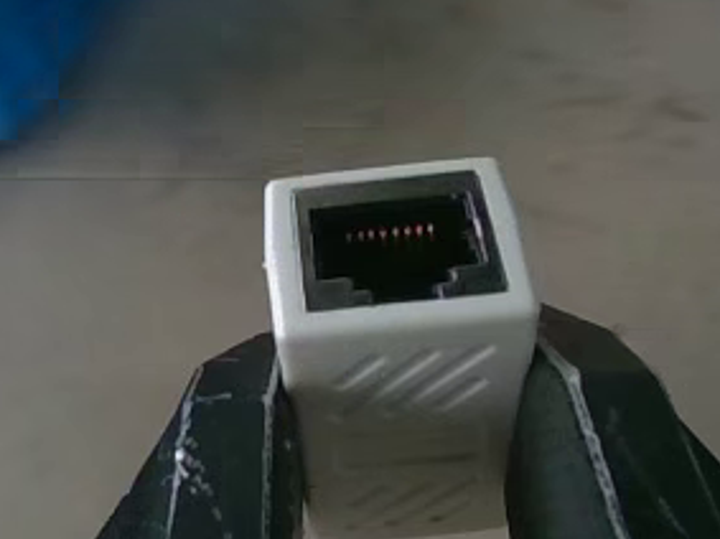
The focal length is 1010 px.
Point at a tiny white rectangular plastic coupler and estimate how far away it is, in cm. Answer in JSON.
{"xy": [400, 341], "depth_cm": 7.9}
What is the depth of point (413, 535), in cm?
9.2
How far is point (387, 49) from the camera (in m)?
0.17
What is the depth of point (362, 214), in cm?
8.7
